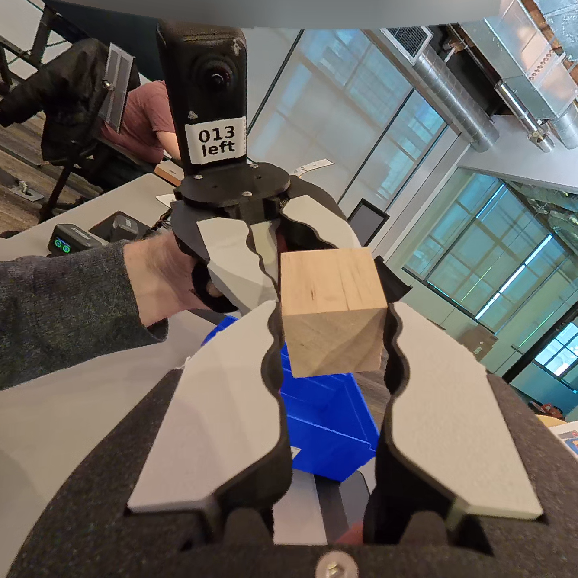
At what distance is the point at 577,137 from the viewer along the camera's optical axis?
10.481 feet

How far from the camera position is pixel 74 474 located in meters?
0.068

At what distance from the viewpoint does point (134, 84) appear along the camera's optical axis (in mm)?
2154

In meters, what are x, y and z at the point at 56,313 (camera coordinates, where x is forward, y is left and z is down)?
(0.297, 0.176, 0.024)

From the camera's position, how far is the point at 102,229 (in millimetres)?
995

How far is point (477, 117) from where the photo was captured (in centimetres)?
437.5

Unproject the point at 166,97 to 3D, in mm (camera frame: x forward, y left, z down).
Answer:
(2020, 581, -928)

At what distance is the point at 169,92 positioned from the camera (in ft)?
0.737

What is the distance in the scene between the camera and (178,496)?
2.40 inches

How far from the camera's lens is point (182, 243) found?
21.0 centimetres

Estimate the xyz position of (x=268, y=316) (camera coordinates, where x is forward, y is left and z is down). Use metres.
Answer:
(0.115, 0.005, 0.011)

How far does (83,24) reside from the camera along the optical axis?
3.350m
